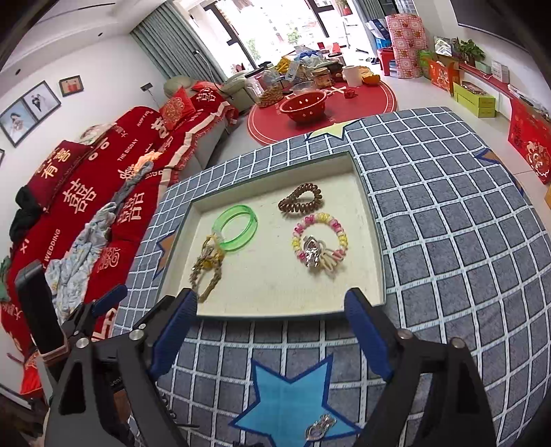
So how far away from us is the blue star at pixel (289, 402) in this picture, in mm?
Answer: It's 155 mm away.
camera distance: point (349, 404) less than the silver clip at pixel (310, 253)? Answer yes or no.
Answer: yes
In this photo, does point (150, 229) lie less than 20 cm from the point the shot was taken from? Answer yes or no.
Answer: no
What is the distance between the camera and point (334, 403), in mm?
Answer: It's 139 mm away.
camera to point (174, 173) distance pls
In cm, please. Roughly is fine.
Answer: About 117 cm.
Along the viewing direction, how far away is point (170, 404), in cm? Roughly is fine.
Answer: That's 19 cm.
